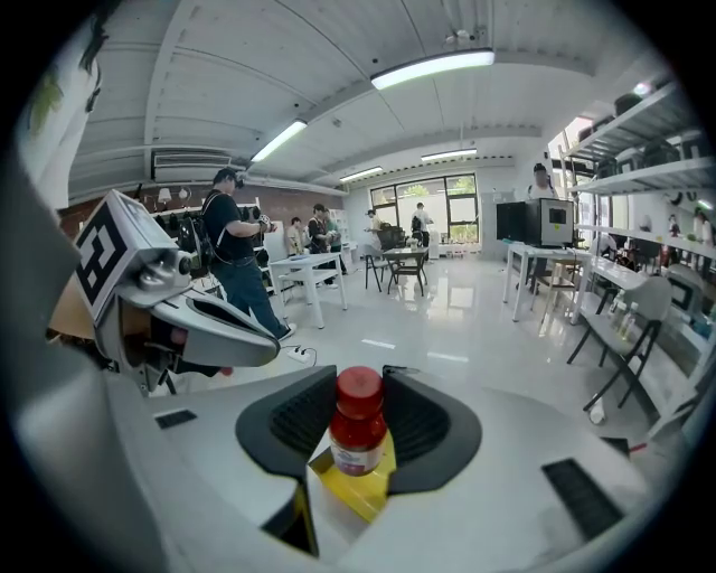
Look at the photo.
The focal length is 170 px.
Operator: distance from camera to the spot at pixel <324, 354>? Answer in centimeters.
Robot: The spot at pixel <324, 354> sits about 151.3 cm away.
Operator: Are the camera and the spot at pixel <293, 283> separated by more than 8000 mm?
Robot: nope
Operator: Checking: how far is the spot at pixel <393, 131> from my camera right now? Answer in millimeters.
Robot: I'd say 2530 mm.
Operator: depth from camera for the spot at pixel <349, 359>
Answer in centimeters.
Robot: Around 141.2 cm.
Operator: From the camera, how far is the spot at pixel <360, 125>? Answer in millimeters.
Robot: Roughly 2296 mm.
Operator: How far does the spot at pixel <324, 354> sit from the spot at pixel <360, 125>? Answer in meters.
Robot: Estimated: 3.496 m.
